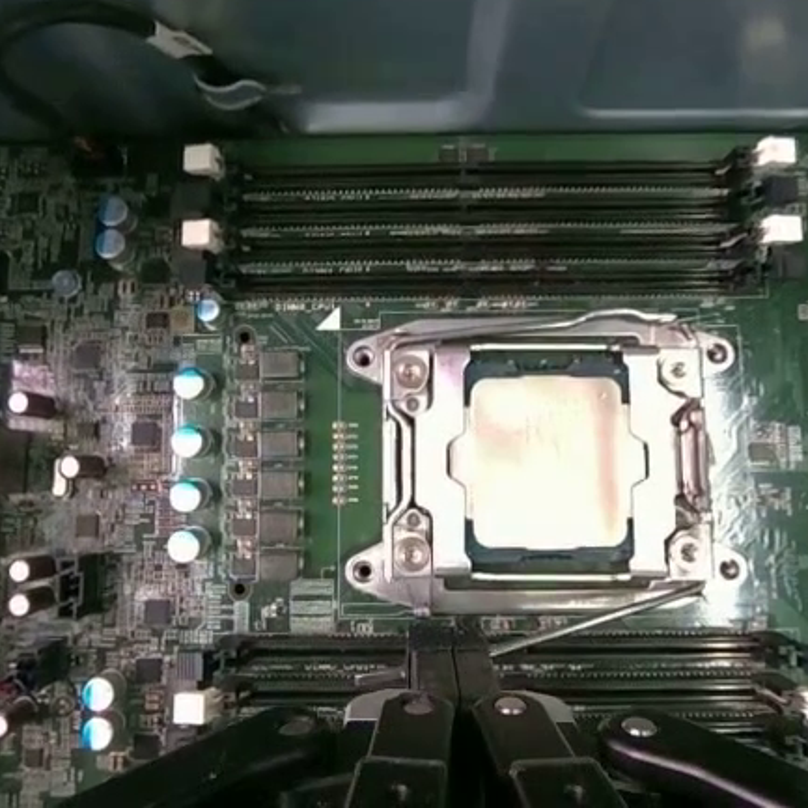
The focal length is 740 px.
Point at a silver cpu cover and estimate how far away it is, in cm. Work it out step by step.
Pixel: (545, 439)
Edges: (383, 462), (708, 462)
Span in the image = 708 − 383 = 325 px
Real span ≈ 8.3 cm
Distance = focal length × real span ÷ span in the image = 740 × 8.3 ÷ 325 = 18.9 cm
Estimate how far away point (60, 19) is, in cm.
14.9
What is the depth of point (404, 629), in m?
0.188
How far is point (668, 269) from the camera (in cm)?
19.8
